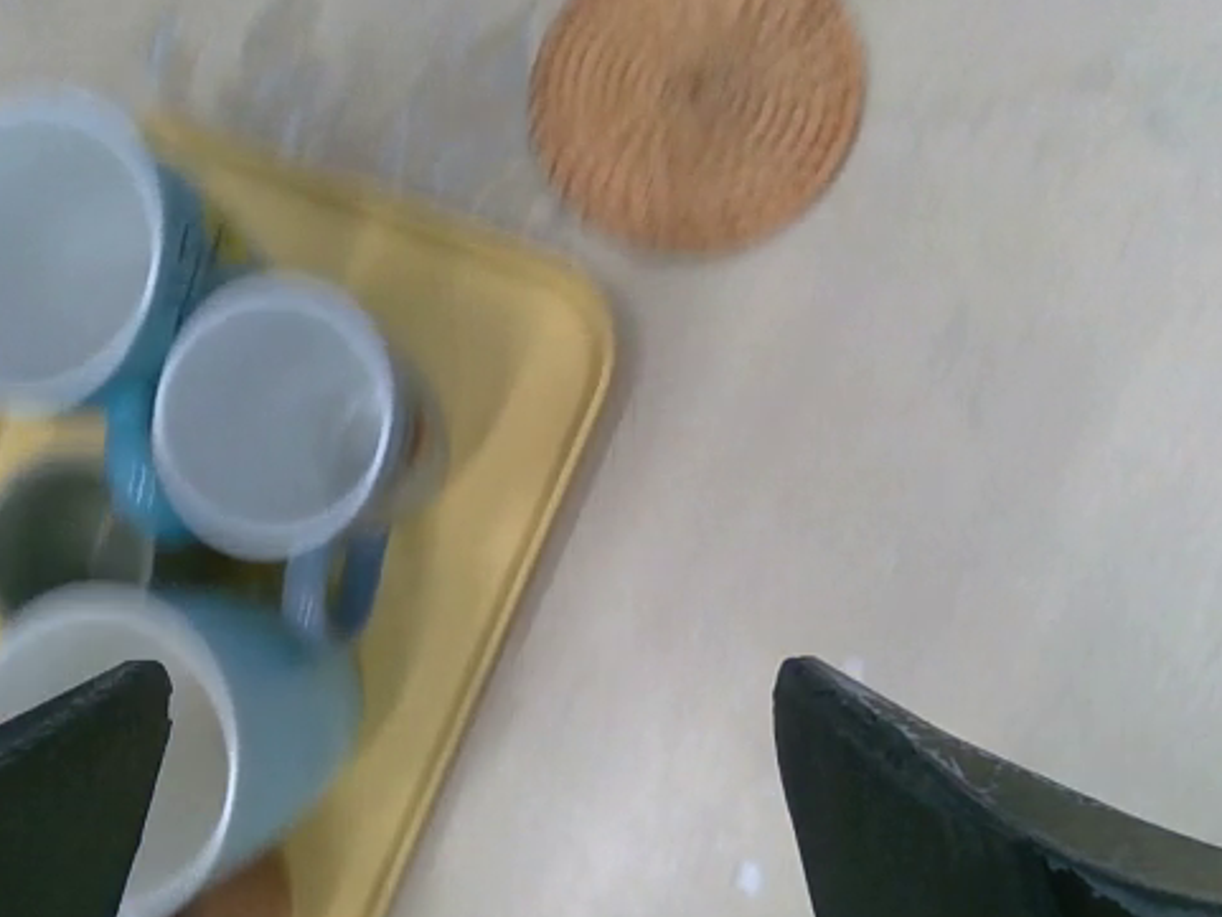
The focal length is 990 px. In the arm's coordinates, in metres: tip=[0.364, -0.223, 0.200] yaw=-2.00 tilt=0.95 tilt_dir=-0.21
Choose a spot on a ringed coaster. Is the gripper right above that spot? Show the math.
Ringed coaster: pixel (699, 74)
Where the gripper would land: (647, 639)
Error right in the picture ≈ 0.020 m
Error up in the picture ≈ 0.183 m
Picture right, in the arm's axes = (cos(yaw), sin(yaw)) = (cos(-2.00), sin(-2.00)) = (-0.416, -0.909)
Picture up, in the arm's axes = (-sin(yaw), cos(yaw)) = (0.909, -0.416)
Move = error right × picture right + error up × picture up = 0.020 × (-0.416, -0.909) + 0.183 × (0.909, -0.416) = (0.158, -0.094) m
New position = tip + move = (0.364, -0.223) + (0.158, -0.094) = (0.522, -0.317) m
Distance to move = √(0.158² + (-0.094)²) = 0.184 m
Lined up (within 0.02 m)? 0.184 ≥ 0.02, so no
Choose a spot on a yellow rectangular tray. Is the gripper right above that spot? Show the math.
Yellow rectangular tray: pixel (506, 331)
Where the gripper would land: (647, 639)
Error right in the picture ≈ -0.046 m
Error up in the picture ≈ 0.102 m
Picture right, in the arm's axes = (cos(yaw), sin(yaw)) = (cos(-2.00), sin(-2.00)) = (-0.416, -0.909)
Picture up, in the arm's axes = (-sin(yaw), cos(yaw)) = (0.909, -0.416)
Move = error right × picture right + error up × picture up = -0.046 × (-0.416, -0.909) + 0.102 × (0.909, -0.416) = (0.112, -0.001) m
New position = tip + move = (0.364, -0.223) + (0.112, -0.001) = (0.476, -0.224) m
Distance to move = √(0.112² + (-0.001)²) = 0.112 m
Lined up (within 0.02 m)? 0.112 ≥ 0.02, so no
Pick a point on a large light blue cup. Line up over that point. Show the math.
Large light blue cup: pixel (265, 704)
Where the gripper would land: (647, 639)
Error right in the picture ≈ -0.086 m
Error up in the picture ≈ -0.015 m
Picture right, in the arm's axes = (cos(yaw), sin(yaw)) = (cos(-2.00), sin(-2.00)) = (-0.416, -0.909)
Picture up, in the arm's axes = (-sin(yaw), cos(yaw)) = (0.909, -0.416)
Move = error right × picture right + error up × picture up = -0.086 × (-0.416, -0.909) + (-0.015) × (0.909, -0.416) = (0.022, 0.084) m
New position = tip + move = (0.364, -0.223) + (0.022, 0.084) = (0.386, -0.139) m
Distance to move = √(0.022² + 0.084²) = 0.087 m
Lined up to begin with (within 0.02 m)? 0.087 ≥ 0.02, so no
